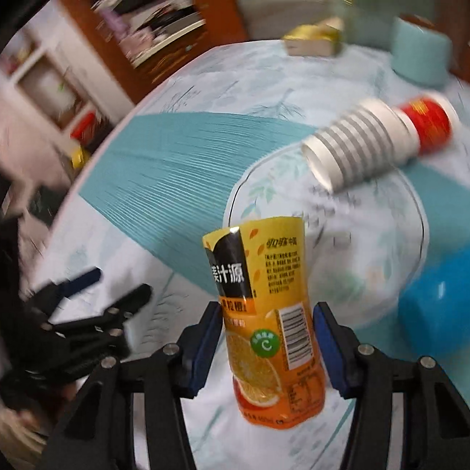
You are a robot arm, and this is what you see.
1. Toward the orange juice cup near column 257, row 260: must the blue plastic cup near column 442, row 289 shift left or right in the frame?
Left.
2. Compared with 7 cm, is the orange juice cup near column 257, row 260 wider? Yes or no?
No.
